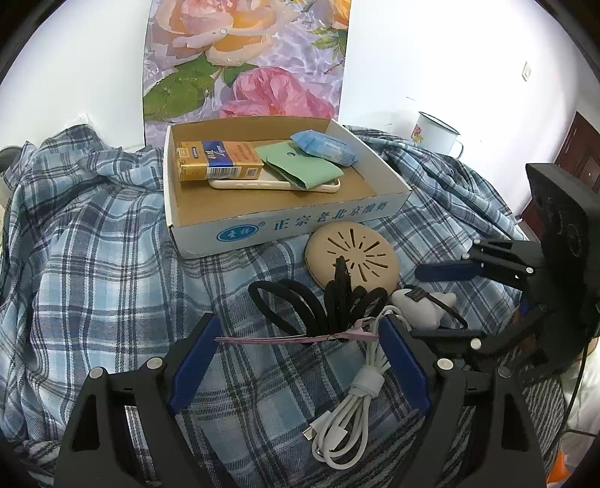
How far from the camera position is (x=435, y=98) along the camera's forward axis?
42.3cm

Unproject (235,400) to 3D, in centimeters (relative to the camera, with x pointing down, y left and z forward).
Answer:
(7.8, 3.4, 10.0)

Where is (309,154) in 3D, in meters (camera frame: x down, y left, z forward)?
(-0.120, -0.012, 0.262)

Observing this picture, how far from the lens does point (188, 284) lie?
0.143 metres

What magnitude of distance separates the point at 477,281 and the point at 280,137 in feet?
1.062

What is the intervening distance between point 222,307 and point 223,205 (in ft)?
0.348

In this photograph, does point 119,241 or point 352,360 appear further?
point 119,241

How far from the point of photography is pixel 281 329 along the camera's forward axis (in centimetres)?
13.5

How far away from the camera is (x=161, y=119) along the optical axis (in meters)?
0.230

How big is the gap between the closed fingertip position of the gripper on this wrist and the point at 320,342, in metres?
0.032

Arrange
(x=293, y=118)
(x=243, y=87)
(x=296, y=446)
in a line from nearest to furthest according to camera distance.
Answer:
1. (x=296, y=446)
2. (x=243, y=87)
3. (x=293, y=118)

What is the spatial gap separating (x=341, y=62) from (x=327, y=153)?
7.03 inches

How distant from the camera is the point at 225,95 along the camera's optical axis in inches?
9.68

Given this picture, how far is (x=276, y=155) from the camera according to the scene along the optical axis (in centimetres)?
24.3

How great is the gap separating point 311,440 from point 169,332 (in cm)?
11.4

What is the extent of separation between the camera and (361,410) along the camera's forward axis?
0.113 meters

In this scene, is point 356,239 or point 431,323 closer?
point 431,323

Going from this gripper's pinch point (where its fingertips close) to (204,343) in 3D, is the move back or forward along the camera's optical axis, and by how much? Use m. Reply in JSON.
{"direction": "back", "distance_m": 0.040}

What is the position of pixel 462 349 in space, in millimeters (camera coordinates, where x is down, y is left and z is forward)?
(57, -96, 102)

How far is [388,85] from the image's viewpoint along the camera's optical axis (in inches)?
14.67

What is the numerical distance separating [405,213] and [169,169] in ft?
0.881

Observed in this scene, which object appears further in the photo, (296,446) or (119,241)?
(119,241)

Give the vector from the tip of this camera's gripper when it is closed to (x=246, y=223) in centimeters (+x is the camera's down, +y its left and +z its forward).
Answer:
(-5.5, 3.7, 2.6)

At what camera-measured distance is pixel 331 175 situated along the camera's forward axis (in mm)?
243

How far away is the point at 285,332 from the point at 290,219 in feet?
0.273

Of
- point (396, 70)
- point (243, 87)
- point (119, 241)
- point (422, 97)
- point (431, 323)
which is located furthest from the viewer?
point (422, 97)

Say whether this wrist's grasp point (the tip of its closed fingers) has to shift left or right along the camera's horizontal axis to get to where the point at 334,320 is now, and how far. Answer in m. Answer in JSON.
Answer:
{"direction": "right", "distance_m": 0.019}
